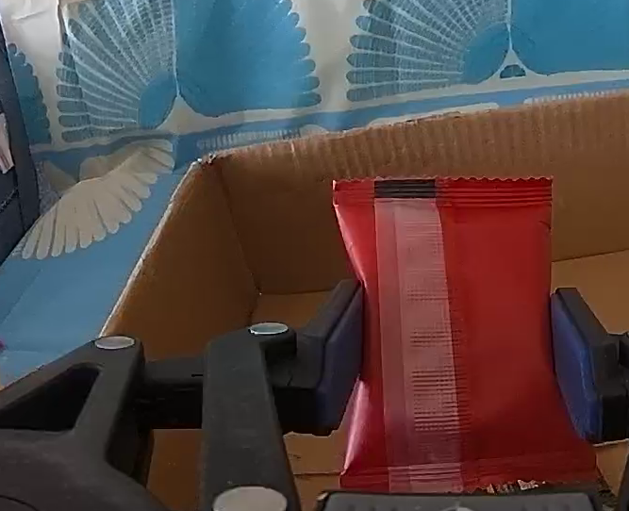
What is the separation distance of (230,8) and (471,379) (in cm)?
52.7

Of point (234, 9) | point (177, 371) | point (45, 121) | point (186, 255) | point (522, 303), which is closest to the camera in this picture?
point (177, 371)

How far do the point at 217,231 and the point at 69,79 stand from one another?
33.7 cm

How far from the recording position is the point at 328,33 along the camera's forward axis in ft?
1.890

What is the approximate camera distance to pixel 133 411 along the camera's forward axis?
0.294ft

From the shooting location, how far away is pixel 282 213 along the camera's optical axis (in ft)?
1.294

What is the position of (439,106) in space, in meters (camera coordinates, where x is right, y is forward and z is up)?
(0.107, 0.587, 0.128)

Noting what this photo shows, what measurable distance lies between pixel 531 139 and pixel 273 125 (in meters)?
0.317

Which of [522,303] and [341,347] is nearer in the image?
[341,347]

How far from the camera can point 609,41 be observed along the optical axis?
1.774ft

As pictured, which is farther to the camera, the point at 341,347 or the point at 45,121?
the point at 45,121

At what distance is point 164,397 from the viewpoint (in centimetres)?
9.6

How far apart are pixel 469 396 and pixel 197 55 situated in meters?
0.531

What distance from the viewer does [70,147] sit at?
66.6cm

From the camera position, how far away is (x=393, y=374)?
0.440 ft

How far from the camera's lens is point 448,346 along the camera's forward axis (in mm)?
135

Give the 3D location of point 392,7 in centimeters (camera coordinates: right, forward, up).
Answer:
(6.2, 55.9, 20.6)

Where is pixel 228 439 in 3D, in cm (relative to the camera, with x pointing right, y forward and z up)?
(-1.0, 7.6, -2.0)

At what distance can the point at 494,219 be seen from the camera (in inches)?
5.76

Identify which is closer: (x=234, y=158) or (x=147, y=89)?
(x=234, y=158)

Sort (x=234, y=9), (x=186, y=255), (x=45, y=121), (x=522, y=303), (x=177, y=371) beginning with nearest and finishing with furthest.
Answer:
1. (x=177, y=371)
2. (x=522, y=303)
3. (x=186, y=255)
4. (x=234, y=9)
5. (x=45, y=121)

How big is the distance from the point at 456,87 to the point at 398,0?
0.297ft

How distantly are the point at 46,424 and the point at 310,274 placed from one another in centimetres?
33.8
